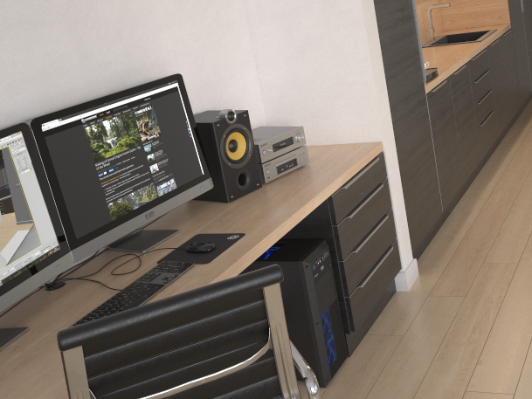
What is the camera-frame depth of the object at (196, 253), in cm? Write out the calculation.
Opposite edges: (162, 260), (244, 234)
True span across the line of sight ≈ 28.3 cm
Span in the image = sqrt((244 - 162)^2 + (260 - 234)^2) = 86 px
Focal length ≈ 770 px
Distance from the camera = focal length * true span / span in the image = 770 * 28.3 / 86 = 253.4 cm
